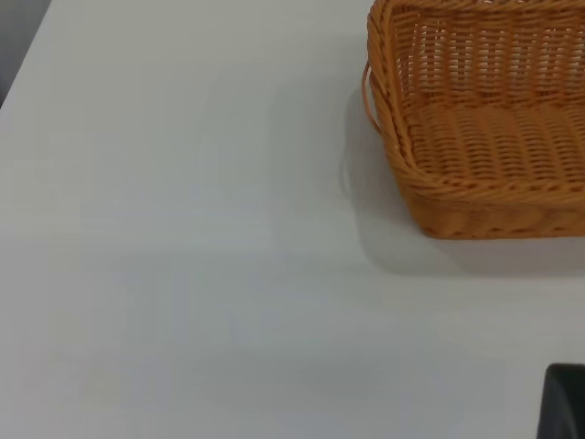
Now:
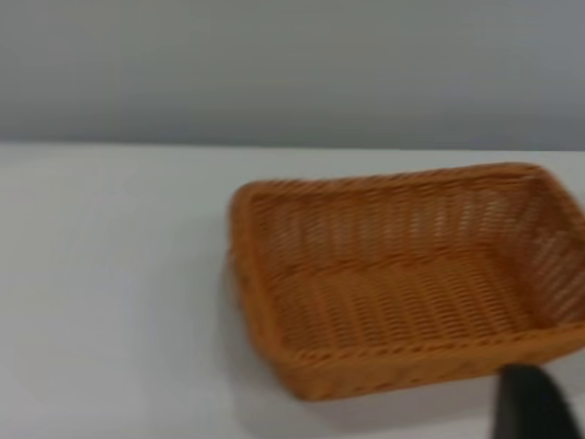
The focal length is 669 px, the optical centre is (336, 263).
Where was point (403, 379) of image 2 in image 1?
[548, 224]
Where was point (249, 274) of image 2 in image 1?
[390, 91]
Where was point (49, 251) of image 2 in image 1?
[176, 59]
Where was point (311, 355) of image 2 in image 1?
[455, 183]
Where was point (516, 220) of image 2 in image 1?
out of view
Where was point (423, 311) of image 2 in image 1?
[573, 157]
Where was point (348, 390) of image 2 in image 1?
[484, 230]
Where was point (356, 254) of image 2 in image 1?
[502, 88]
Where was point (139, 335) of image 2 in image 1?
[264, 154]
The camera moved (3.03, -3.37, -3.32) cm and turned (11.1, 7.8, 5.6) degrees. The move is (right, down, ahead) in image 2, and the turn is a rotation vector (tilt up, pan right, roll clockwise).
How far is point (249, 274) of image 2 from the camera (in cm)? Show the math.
In image 1: (390, 91)
Lens distortion: small
Without the rotation = (390, 91) rotated by (-11.1, -7.8, -5.6) degrees = (288, 224)
Disparity in y = 224 - 274 = -50 px
Pixels from centre = 224 - 263 = -39 px
Depth = (focal length × move down - pixels from centre × move ahead) / disparity = (669 × (-3.37) - (-39) × (-3.32)) / (-50) = (-2254.53 - 129.48) / (-50) = -2384.01 / (-50) = 47.7 cm
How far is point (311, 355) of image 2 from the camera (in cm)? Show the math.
In image 1: (455, 183)
Lens distortion: small
Without the rotation = (455, 183) rotated by (-11.1, -7.8, -5.6) degrees = (360, 307)
Disparity in x = 360 - 311 = 49 px
Pixels from centre = 360 - 336 = 24 px
Depth = (focal length × move right - pixels from centre × move ahead) / disparity = (669 × 3.03 - 24 × (-3.32)) / 49 = (2027.07 - (-79.68)) / 49 = 2106.75 / 49 = 43.0 cm
